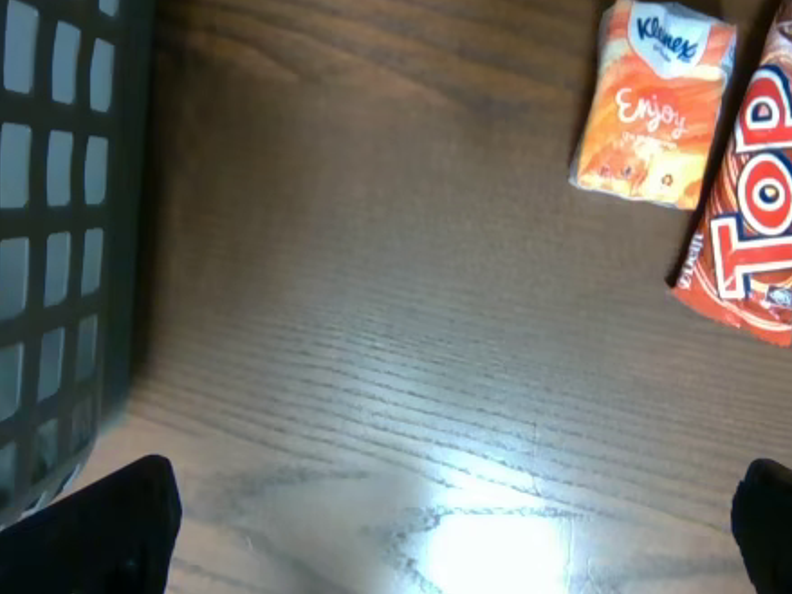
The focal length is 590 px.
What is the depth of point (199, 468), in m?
0.300
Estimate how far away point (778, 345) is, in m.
0.267
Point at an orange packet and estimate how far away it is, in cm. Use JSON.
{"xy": [666, 46], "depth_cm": 22.3}
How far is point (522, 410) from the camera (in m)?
0.281
